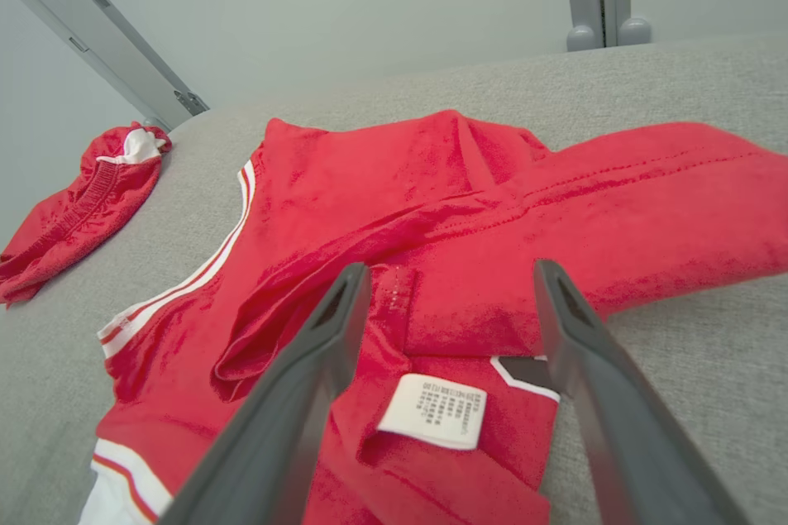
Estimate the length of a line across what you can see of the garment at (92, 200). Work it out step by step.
Real span ≈ 23.6 cm
Endpoints: (2, 303), (156, 128)
Apparent span = √((156 − 2)² + (303 − 128)²) = 233 px
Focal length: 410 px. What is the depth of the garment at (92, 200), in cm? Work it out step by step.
Distance from the camera = focal length × real span ÷ apparent span = 410 × 23.6 ÷ 233 = 41.5 cm
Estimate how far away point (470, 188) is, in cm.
20.7
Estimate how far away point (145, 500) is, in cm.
18.0
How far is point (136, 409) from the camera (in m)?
0.231
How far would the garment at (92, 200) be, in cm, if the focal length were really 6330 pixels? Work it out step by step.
Distance from the camera = focal length × real span ÷ apparent span = 6330 × 23.6 ÷ 233 = 641.2 cm
